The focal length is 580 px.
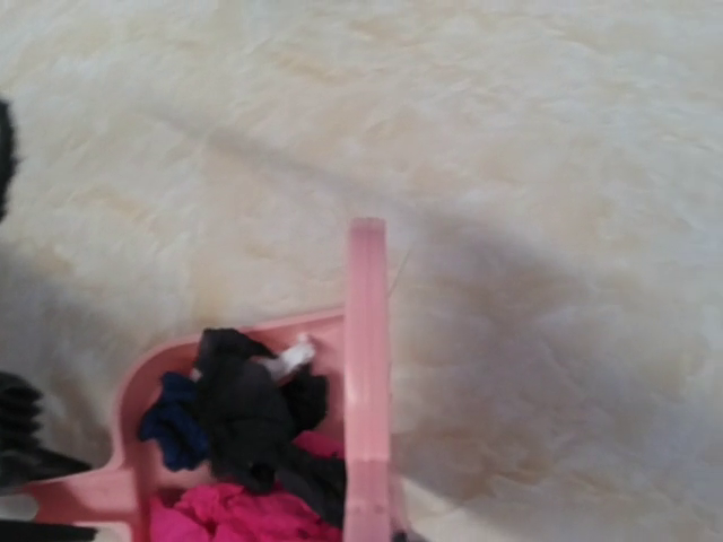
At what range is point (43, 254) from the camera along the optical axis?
32.8 cm

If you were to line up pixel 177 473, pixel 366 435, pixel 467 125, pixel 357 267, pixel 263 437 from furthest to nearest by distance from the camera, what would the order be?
pixel 467 125 > pixel 177 473 > pixel 263 437 > pixel 357 267 > pixel 366 435

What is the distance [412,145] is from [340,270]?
0.090 meters

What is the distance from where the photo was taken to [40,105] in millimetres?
379

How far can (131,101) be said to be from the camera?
370mm

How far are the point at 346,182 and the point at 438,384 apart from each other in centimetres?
12.7

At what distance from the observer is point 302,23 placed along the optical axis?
385 millimetres

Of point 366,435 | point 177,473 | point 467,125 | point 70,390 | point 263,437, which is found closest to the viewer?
point 366,435

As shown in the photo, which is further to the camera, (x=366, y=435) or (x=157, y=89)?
(x=157, y=89)

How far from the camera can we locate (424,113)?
0.344 metres

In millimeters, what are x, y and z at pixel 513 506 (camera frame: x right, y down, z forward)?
(73, 110, 253)

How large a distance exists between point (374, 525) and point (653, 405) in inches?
8.37

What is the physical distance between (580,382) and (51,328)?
290 millimetres

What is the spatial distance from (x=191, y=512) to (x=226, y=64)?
28.3 cm

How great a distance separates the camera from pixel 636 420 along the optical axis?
0.861 ft

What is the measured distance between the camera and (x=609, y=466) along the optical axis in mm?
255

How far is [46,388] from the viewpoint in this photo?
293mm

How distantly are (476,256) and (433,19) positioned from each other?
0.594ft

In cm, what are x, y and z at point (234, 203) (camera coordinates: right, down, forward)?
(-7.1, -3.9, 33.0)

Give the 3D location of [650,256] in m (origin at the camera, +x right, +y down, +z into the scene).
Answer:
(0.161, -0.008, 0.296)

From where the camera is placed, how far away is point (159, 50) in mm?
388

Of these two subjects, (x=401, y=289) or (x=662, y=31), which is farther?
(x=662, y=31)

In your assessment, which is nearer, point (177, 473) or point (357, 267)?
point (357, 267)
